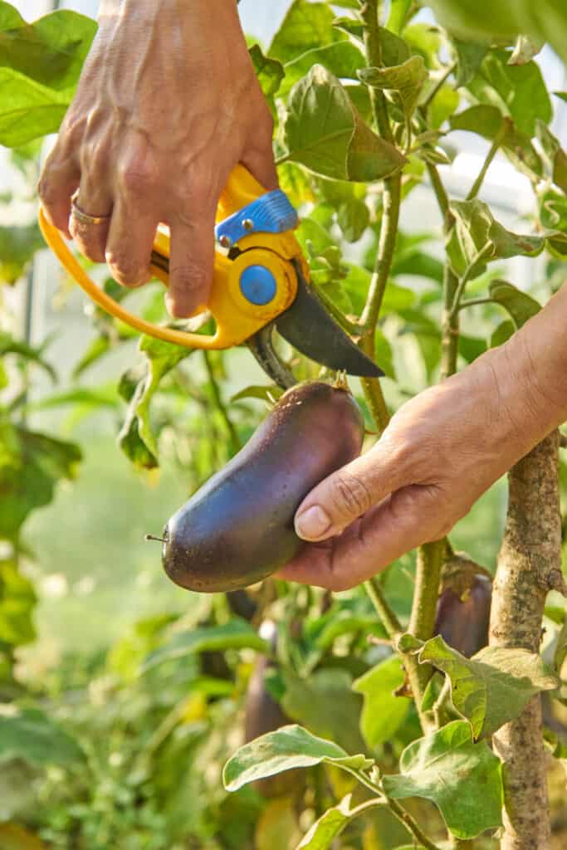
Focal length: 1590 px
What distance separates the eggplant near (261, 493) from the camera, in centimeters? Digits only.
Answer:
74.9
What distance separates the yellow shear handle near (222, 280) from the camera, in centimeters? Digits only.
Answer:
79.5
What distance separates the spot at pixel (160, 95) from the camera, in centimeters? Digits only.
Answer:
75.1
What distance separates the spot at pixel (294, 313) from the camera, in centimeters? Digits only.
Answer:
80.5
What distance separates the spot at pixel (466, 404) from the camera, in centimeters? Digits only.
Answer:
72.8
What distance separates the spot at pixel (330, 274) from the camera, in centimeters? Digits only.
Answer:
87.9
